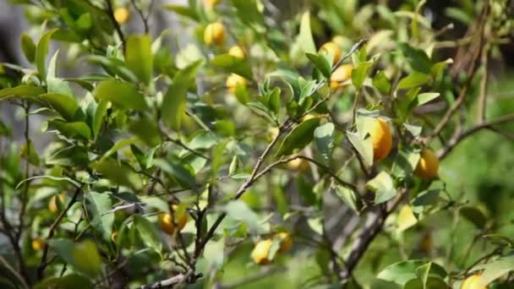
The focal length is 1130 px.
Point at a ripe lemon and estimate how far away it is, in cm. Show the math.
Pixel: (380, 139)
Opposite edges: (380, 118), (380, 159)
Apparent span = 159 - 118 = 41 px
Physical span ≈ 3.7 cm
Distance from the camera = focal length · physical span / apparent span = 1130 · 3.7 / 41 = 102.0 cm
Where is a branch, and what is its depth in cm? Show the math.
Pixel: (52, 232)
Opposite edges: (37, 275), (77, 188)
Apparent span = √((77 - 37)² + (275 - 188)²) = 96 px
Physical span ≈ 8.5 cm
Distance from the camera = focal length · physical span / apparent span = 1130 · 8.5 / 96 = 100.1 cm
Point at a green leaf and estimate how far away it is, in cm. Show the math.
Pixel: (178, 95)
Opposite edges: (167, 124), (198, 60)
Apparent span = √((198 - 167)² + (124 - 60)²) = 71 px
Physical span ≈ 5.2 cm
Distance from the camera = focal length · physical span / apparent span = 1130 · 5.2 / 71 = 82.8 cm
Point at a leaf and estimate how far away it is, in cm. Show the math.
Pixel: (408, 271)
Opposite edges: (378, 274), (444, 269)
Apparent span = √((444 - 378)² + (274 - 269)²) = 66 px
Physical span ≈ 6.2 cm
Distance from the camera = focal length · physical span / apparent span = 1130 · 6.2 / 66 = 106.2 cm
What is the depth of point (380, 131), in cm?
102.0
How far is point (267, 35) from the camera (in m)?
1.260
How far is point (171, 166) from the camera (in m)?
0.848
